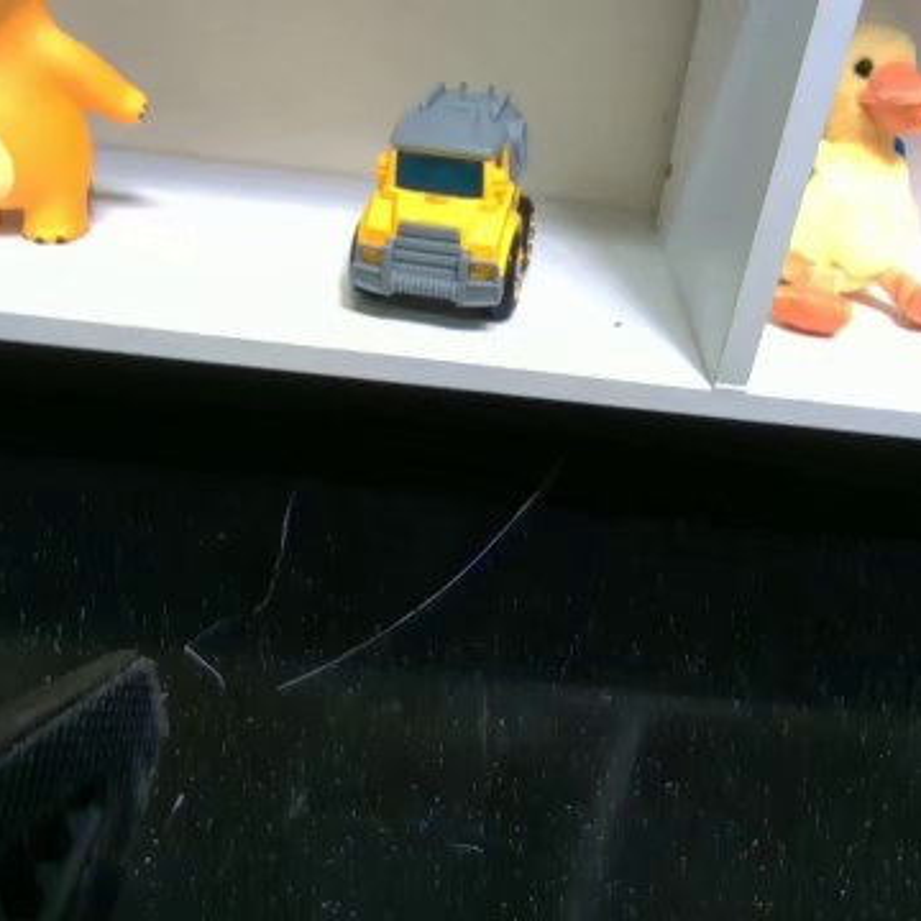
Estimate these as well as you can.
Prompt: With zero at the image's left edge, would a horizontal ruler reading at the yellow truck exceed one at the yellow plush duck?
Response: no

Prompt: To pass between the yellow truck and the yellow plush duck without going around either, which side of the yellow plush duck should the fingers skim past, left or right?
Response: left

